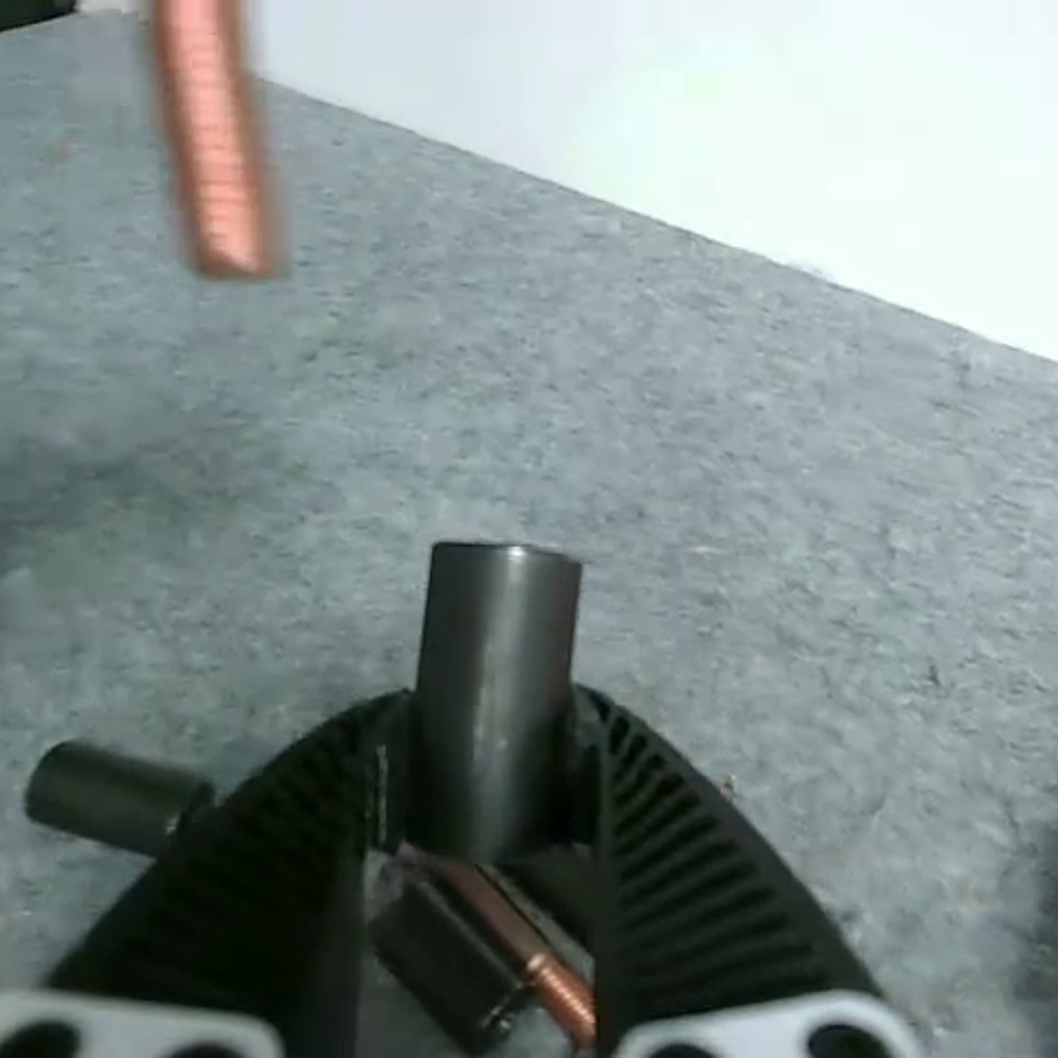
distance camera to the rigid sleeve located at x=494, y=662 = 5 inches
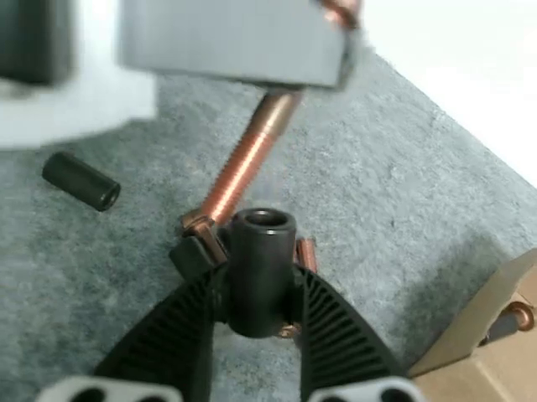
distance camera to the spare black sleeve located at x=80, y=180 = 7 inches
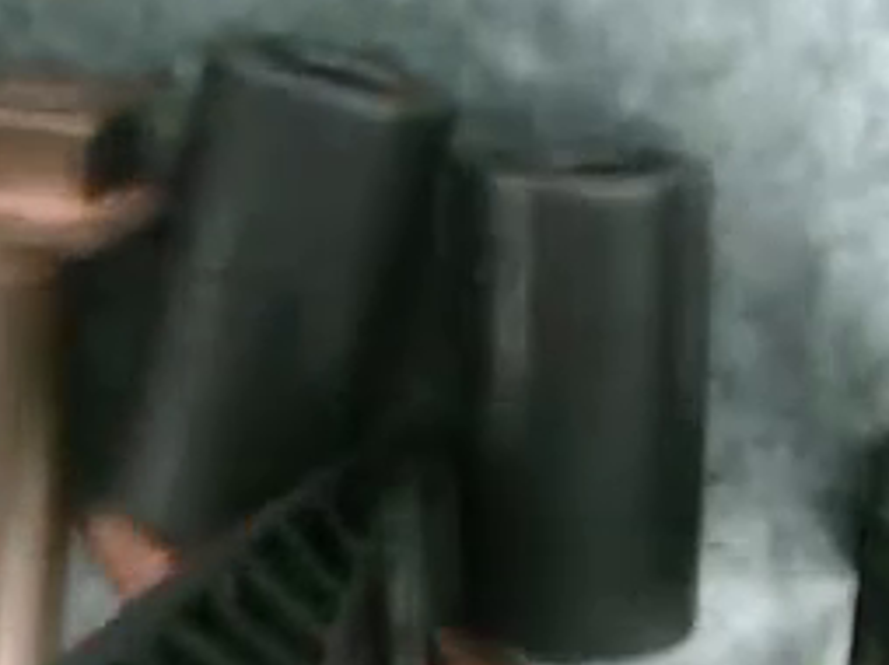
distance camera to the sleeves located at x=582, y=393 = 4 inches
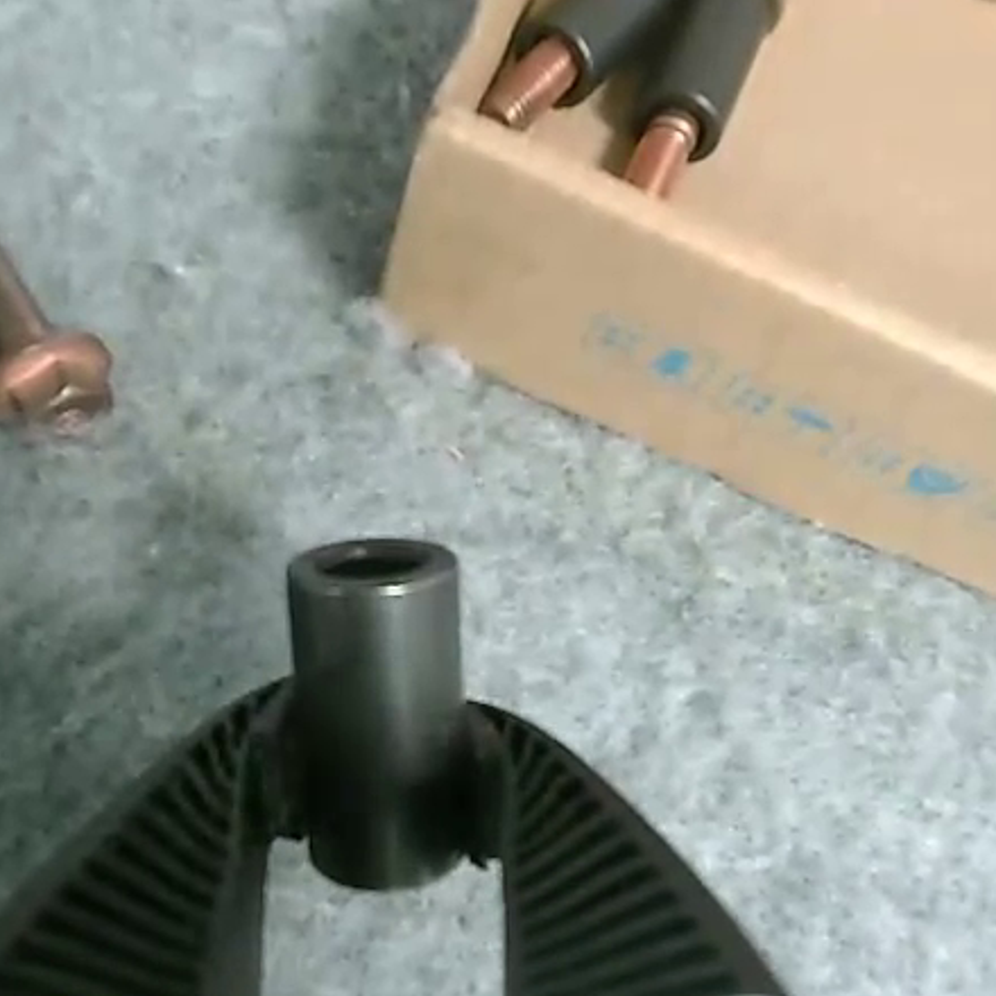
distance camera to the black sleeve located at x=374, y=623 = 4 inches
